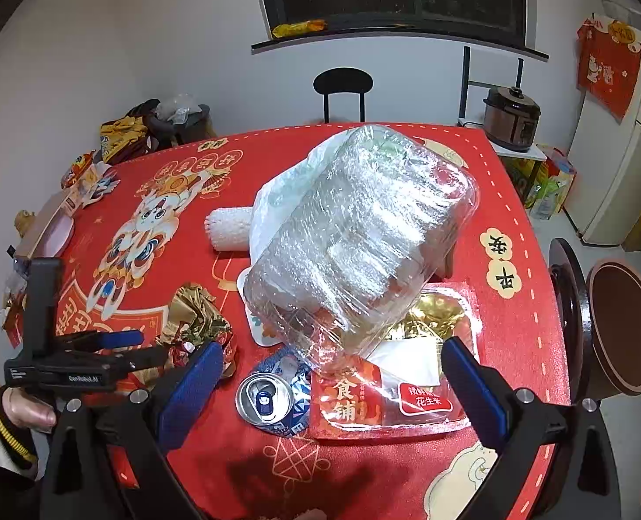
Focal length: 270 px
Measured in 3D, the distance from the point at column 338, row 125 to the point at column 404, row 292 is 0.54 metres.
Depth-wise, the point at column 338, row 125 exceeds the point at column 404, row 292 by 0.41 metres.
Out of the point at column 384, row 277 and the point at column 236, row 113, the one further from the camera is the point at column 236, row 113.
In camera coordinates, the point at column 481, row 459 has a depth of 0.17 metres.
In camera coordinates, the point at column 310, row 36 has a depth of 0.94 metres.
